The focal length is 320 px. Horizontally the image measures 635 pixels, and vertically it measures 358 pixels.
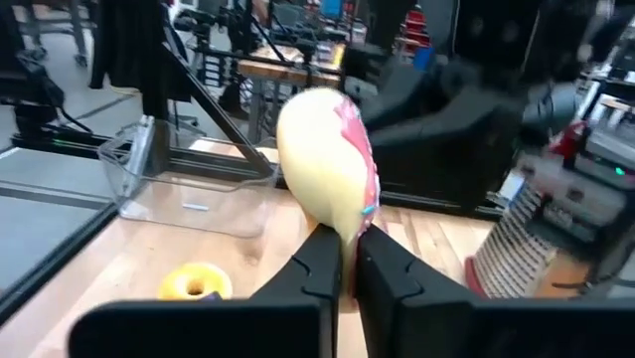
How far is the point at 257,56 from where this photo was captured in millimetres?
1858

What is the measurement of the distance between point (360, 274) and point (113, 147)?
523 mm

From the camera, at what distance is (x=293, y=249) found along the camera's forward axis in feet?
1.591

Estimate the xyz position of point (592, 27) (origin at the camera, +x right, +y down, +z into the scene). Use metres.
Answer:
(0.131, -0.072, 0.153)

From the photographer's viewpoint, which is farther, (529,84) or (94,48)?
(94,48)

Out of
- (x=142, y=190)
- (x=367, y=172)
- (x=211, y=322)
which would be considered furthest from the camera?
(x=142, y=190)

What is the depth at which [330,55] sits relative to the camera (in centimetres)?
207.2

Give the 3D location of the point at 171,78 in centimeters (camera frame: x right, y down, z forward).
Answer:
(-25.2, -17.4, 55.3)

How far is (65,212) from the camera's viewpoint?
1.625 metres

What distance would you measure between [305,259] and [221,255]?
40.9cm

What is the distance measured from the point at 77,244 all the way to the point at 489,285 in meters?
0.554

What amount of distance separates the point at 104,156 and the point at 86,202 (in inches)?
62.45

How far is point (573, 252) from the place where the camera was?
0.345 metres

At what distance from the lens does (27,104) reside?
578mm

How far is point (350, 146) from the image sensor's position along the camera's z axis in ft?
0.321

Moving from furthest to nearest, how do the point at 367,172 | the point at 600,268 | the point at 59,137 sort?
the point at 59,137
the point at 600,268
the point at 367,172

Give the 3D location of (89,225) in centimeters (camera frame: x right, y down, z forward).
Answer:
(-32.7, 6.6, 45.9)

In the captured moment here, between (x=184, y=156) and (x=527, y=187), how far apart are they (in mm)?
581

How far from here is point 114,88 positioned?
7.573 ft

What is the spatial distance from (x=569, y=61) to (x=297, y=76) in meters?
1.622

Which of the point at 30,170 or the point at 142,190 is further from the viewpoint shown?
the point at 30,170

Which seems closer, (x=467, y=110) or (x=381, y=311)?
(x=381, y=311)

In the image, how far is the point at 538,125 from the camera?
0.153 m
